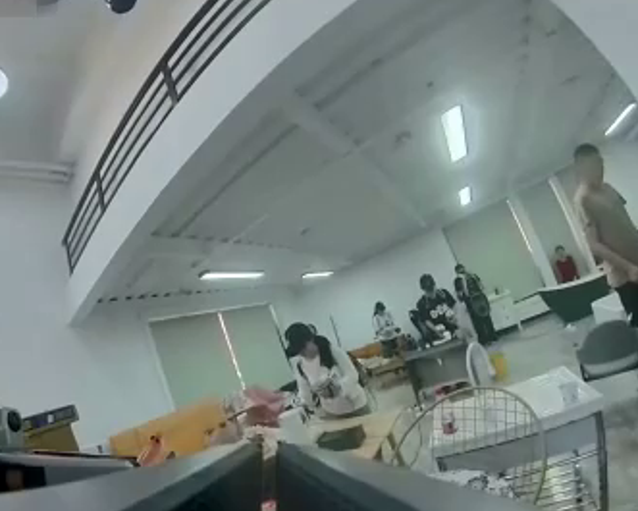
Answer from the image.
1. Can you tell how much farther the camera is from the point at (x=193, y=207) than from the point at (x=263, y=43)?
1.13 metres
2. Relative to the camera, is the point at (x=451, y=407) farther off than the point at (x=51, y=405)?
No
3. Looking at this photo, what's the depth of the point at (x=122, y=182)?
2.25 metres
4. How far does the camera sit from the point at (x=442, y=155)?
3.40 metres
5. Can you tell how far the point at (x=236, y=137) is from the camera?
1.64 metres
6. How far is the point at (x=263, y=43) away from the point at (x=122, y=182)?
1.75 metres
